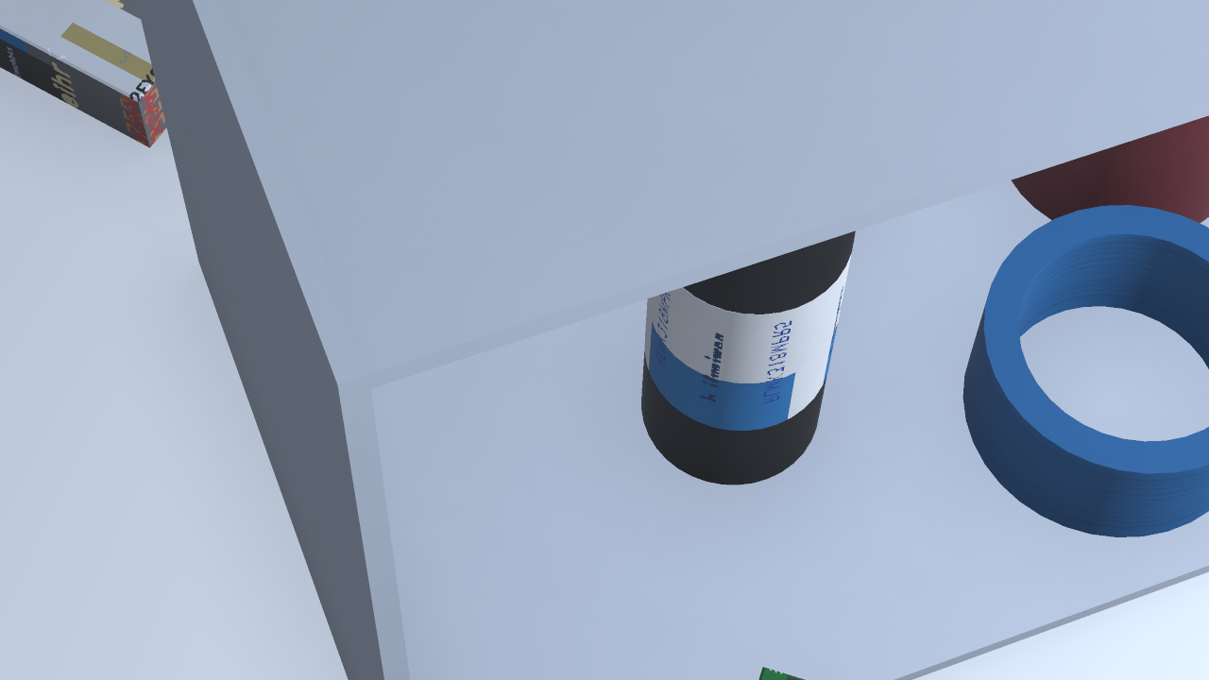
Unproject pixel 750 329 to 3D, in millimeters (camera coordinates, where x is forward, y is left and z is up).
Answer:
(755, -43, 3)

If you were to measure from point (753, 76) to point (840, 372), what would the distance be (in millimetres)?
327

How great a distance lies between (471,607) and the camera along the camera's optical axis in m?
0.826

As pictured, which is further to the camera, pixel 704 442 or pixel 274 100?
pixel 704 442

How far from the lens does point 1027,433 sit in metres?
0.813

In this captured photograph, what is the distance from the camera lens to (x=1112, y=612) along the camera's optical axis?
2.743 feet

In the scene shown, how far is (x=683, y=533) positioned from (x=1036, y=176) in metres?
0.179

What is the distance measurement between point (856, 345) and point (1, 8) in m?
0.323

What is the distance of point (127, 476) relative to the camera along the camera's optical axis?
2.800 ft

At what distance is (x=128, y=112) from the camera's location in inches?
35.47

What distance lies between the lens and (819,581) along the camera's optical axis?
83.2 centimetres

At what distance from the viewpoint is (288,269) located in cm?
54.1

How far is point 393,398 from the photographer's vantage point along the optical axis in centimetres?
86.2

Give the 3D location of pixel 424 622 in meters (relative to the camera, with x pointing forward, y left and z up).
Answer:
(0.823, 0.058, -0.091)

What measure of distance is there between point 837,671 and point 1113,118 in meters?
0.311

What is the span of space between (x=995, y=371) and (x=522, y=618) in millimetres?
170

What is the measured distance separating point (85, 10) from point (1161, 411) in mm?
399

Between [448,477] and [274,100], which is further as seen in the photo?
[448,477]

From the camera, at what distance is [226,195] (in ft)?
2.141

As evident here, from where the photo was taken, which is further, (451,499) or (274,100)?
(451,499)

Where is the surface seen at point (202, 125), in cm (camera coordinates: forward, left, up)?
(65.5, 10.3, 5.5)
